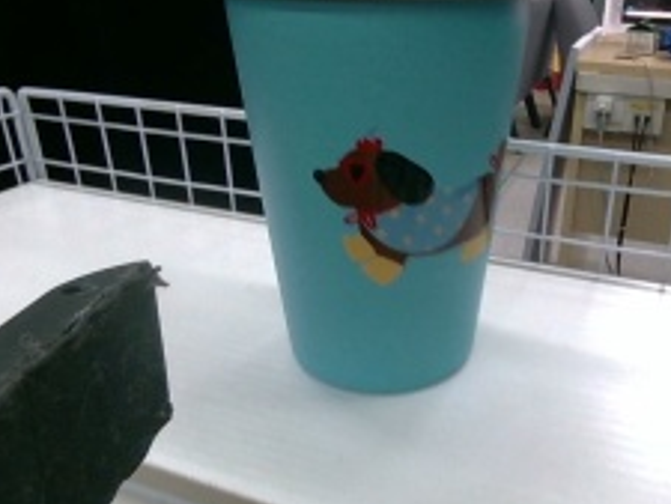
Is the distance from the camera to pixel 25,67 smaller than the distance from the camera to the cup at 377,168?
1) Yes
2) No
2

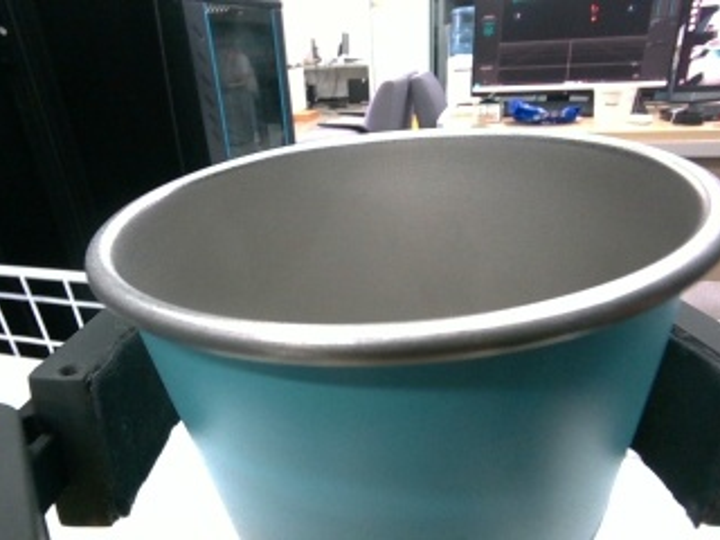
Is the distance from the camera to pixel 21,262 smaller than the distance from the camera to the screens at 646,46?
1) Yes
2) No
1

